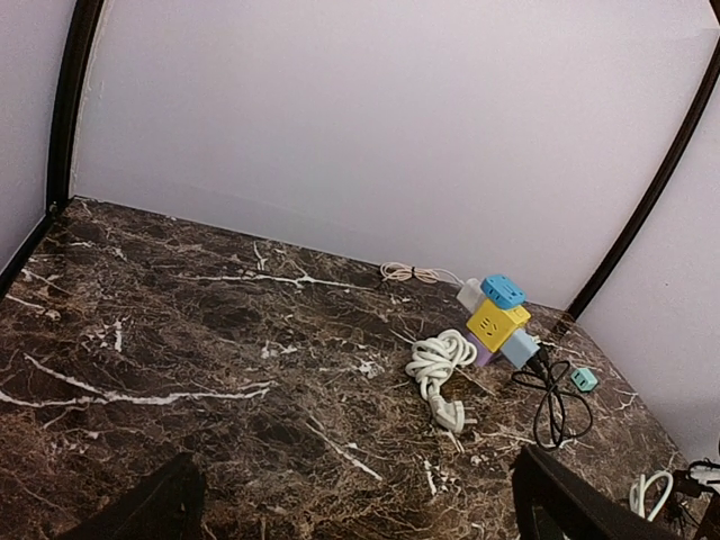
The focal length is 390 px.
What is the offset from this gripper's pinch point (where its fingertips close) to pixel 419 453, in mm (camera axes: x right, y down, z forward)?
(65, 125, 255)

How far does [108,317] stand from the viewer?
0.322m

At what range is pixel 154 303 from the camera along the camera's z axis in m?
0.368

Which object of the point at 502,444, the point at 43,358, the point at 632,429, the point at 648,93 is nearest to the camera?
the point at 43,358

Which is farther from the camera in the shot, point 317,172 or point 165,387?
point 317,172

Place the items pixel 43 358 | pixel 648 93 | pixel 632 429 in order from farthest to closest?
pixel 648 93
pixel 632 429
pixel 43 358

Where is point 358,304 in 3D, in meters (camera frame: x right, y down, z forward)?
(0.011, 0.045, 0.532)

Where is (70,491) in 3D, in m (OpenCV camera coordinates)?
(-0.189, 0.147, 0.182)

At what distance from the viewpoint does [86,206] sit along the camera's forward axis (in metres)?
0.439

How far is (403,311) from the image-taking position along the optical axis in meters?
0.565

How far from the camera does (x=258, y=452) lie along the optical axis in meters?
0.282

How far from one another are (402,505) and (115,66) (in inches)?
24.00

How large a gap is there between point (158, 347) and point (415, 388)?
28.4 centimetres

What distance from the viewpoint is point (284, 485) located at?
267 millimetres

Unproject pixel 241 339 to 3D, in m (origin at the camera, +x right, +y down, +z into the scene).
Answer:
(-0.113, 0.069, 0.383)

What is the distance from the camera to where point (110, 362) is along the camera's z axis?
0.933 ft

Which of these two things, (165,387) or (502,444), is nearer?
(165,387)

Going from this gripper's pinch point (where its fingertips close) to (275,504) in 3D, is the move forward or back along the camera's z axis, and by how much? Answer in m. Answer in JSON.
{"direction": "forward", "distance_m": 0.158}

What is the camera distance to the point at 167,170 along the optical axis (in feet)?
1.665

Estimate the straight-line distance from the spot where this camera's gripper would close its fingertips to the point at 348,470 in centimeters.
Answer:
24.1

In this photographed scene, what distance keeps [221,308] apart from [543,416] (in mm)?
457

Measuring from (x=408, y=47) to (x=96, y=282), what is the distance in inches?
20.15

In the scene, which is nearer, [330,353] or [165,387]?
[165,387]

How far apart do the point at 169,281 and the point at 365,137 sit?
34.9 centimetres

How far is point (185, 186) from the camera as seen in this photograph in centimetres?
52.9

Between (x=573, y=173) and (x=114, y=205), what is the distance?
2.762 feet

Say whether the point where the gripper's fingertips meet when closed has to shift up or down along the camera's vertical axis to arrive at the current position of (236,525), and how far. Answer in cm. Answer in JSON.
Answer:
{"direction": "down", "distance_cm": 12.4}
